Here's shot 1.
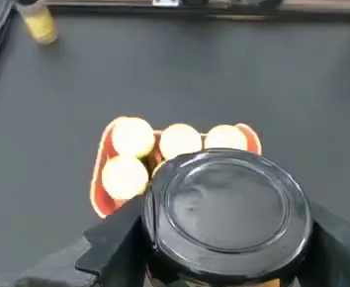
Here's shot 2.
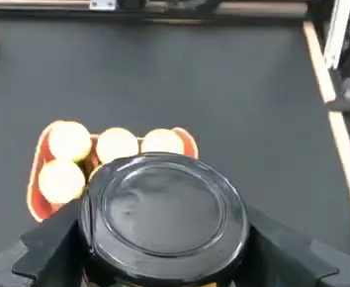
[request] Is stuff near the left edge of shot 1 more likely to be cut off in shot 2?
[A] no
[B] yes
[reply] B
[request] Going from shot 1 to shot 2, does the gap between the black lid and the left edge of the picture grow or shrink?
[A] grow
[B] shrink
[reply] B
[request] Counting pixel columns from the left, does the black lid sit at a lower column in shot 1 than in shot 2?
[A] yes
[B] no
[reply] B
